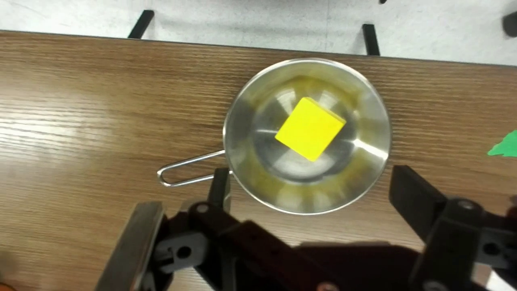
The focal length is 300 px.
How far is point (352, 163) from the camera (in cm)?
27.0
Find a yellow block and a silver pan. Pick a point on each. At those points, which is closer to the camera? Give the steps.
Yellow block: at (309, 129), depth: about 23.9 cm
Silver pan: at (259, 177), depth: about 27.6 cm
Depths: 23.9 < 27.6
Closer: yellow block
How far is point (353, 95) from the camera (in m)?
0.248
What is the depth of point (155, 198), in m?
0.305
